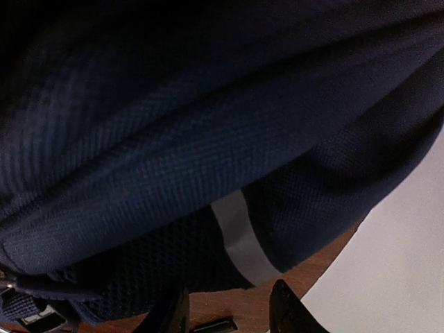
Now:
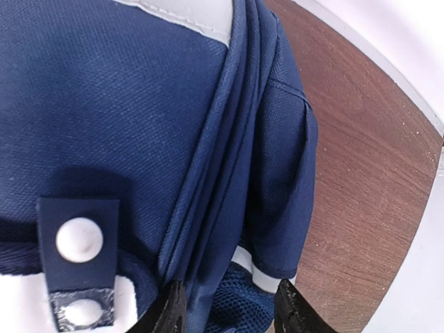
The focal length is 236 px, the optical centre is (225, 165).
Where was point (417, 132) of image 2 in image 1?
out of view
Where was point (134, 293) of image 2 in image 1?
moved
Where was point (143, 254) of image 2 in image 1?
moved
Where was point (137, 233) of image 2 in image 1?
moved
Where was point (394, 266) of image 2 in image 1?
out of view
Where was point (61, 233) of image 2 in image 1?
out of view
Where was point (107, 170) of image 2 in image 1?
moved
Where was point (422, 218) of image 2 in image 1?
out of view
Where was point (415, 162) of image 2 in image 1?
out of view
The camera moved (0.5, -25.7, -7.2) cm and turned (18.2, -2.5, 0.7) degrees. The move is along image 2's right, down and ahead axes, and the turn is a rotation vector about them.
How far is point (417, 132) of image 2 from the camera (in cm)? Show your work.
Same point in image 1: out of view, so can't triangulate
Estimated depth ≈ 20.9 cm
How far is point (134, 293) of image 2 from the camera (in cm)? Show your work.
Same point in image 1: it moved, so can't triangulate
Estimated depth ≈ 7.7 cm
